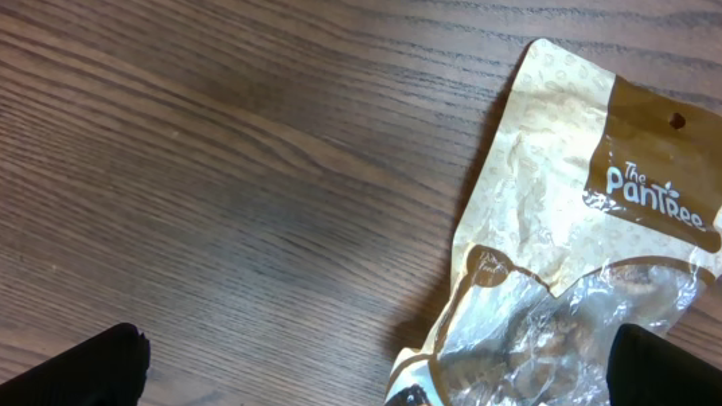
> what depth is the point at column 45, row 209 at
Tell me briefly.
Around 22.4 centimetres.
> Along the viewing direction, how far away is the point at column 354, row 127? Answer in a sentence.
It's about 20.8 centimetres away.
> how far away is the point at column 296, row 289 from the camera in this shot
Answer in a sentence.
I'd estimate 23.5 centimetres.
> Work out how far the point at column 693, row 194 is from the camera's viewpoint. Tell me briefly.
About 19.4 centimetres.
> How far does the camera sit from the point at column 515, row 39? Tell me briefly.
About 19.4 centimetres.
